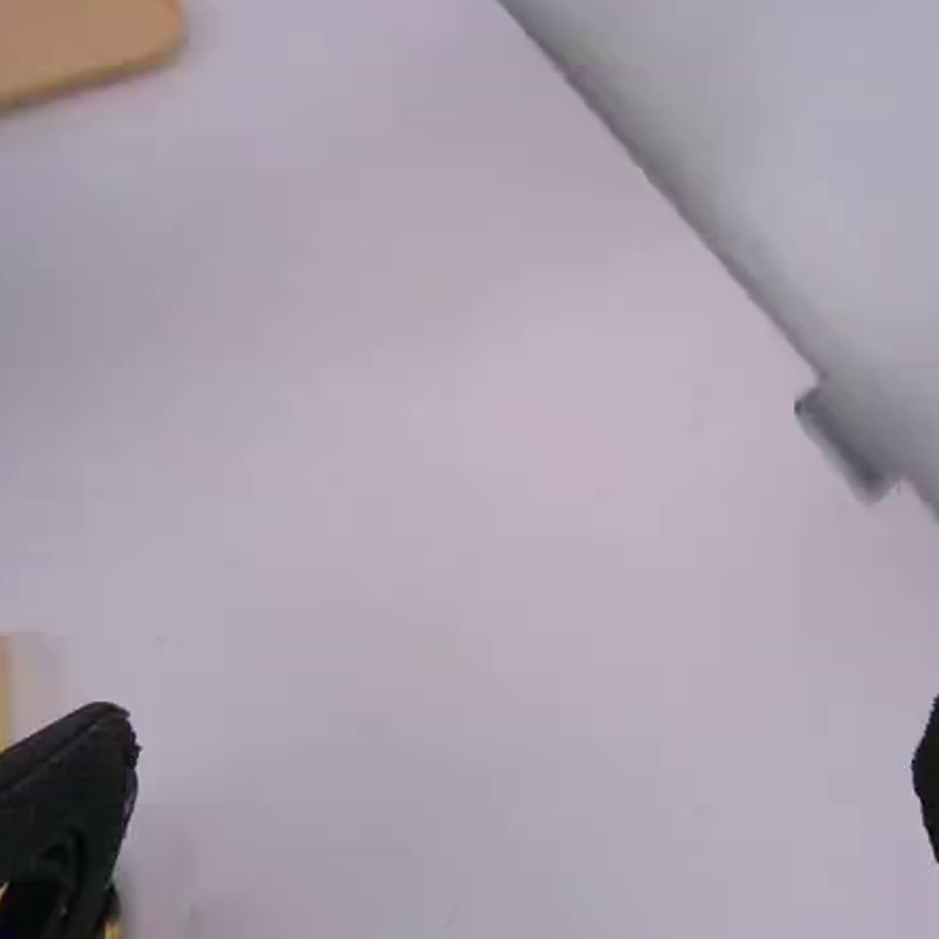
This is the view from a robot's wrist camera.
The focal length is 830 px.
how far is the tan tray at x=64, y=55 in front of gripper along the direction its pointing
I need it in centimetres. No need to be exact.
about 36 centimetres
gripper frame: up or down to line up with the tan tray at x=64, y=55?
up
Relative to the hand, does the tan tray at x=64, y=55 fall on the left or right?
left
